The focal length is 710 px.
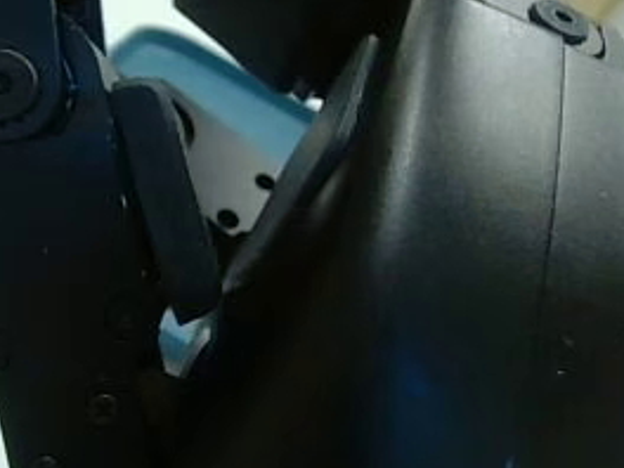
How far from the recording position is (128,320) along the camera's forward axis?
7.6 cm

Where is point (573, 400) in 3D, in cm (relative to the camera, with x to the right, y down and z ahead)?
(2.2, 1.4, 6.6)

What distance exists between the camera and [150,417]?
0.078 meters

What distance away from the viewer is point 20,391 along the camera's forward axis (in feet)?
0.248

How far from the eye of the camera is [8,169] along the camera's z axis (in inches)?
2.80

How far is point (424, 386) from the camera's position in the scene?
0.204ft

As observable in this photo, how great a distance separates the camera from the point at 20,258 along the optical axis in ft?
0.240

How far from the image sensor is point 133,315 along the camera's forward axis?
0.076 m

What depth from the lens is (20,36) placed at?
0.223ft

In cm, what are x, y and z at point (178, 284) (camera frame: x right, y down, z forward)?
(-1.5, 0.6, 7.8)

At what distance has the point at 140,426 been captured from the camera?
7.8 cm

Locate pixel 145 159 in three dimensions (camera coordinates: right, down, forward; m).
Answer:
(-0.018, -0.008, 0.075)
